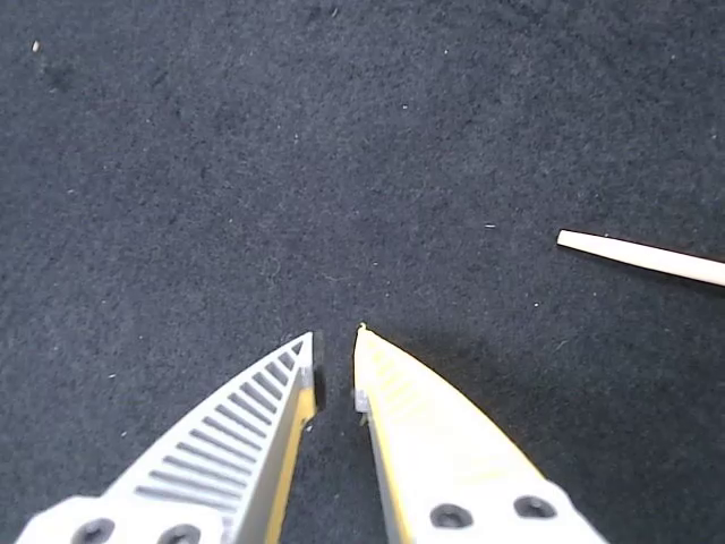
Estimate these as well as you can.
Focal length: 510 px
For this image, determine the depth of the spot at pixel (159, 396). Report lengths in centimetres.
14.4 centimetres
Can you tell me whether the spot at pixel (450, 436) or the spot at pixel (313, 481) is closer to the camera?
The spot at pixel (450, 436)
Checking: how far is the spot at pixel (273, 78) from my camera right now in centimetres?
15.4 centimetres
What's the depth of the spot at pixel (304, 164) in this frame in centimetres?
15.0 centimetres
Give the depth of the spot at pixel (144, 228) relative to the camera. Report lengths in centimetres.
15.1 centimetres
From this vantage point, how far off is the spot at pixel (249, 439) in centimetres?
9.1 centimetres
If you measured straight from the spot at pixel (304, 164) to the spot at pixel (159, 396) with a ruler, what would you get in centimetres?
7.7 centimetres
